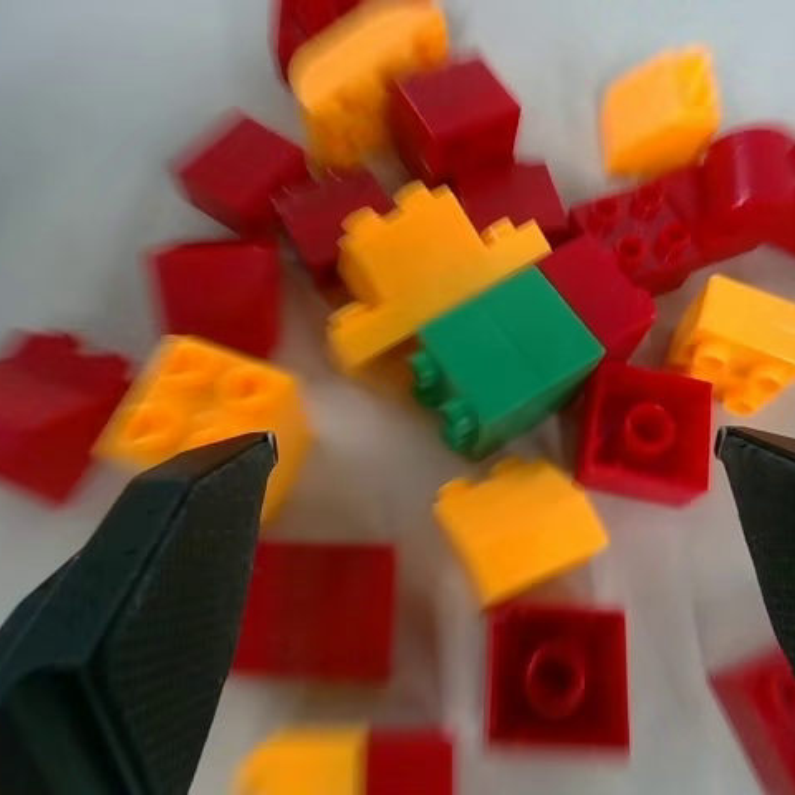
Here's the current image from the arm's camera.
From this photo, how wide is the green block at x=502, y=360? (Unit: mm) 42
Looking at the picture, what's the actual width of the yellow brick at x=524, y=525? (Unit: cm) 3.1
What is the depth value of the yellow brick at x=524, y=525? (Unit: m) 0.141
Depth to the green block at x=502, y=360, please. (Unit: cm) 14.5
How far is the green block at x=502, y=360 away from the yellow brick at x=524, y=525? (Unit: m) 0.036
